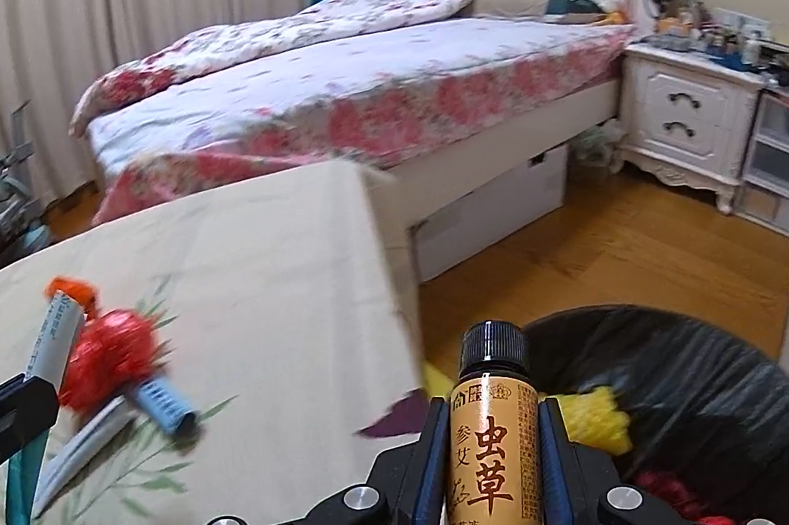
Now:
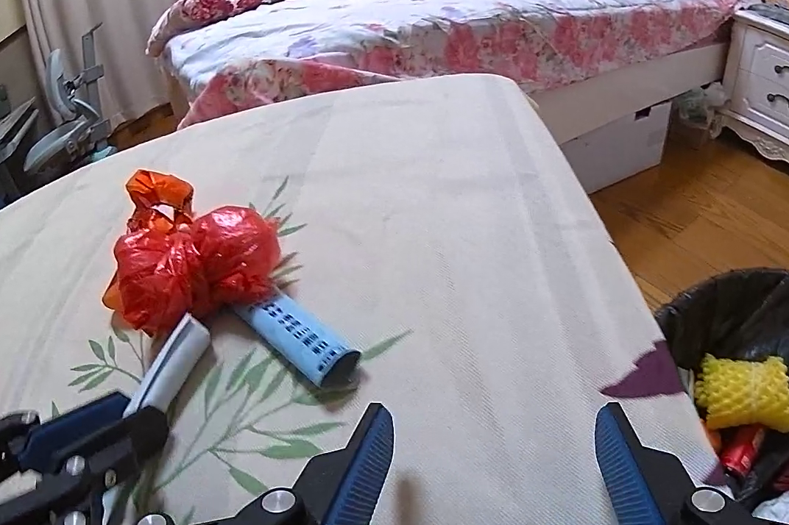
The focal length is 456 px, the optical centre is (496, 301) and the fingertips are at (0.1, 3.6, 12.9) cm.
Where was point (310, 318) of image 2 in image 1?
[173, 390]
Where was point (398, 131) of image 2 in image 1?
[250, 229]
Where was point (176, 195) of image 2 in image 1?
[84, 297]
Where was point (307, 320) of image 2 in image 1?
[170, 391]
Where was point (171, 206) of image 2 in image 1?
[81, 306]
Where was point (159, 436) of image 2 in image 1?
[77, 478]
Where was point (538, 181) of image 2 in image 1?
[348, 263]
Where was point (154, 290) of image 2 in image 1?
[71, 376]
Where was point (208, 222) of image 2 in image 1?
[104, 323]
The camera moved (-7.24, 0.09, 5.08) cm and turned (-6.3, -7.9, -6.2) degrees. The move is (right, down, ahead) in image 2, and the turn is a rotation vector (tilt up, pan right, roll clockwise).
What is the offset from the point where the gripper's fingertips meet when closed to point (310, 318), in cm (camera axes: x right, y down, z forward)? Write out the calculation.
Match in image 1: (173, 390)
Lens distortion: too large to triangulate
Depth by eye ~ 16.2 cm
Right of the camera ~ -7.0 cm
Down from the camera ~ 0.7 cm
Offset = (right, down, depth) - fingertips = (-7.0, 0.7, 16.2) - (0.1, 3.6, 12.9) = (-7.1, -2.9, 3.3) cm
Is that point where the fingertips would close? no
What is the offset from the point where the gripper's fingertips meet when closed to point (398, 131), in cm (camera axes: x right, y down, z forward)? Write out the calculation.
Match in image 1: (250, 229)
Lens distortion: too large to triangulate
Depth by eye ~ 28.1 cm
Right of the camera ~ -6.4 cm
Down from the camera ~ -11.2 cm
Offset = (right, down, depth) - fingertips = (-6.4, -11.2, 28.1) - (0.1, 3.6, 12.9) = (-6.5, -14.8, 15.2) cm
Is that point where the fingertips would close? no
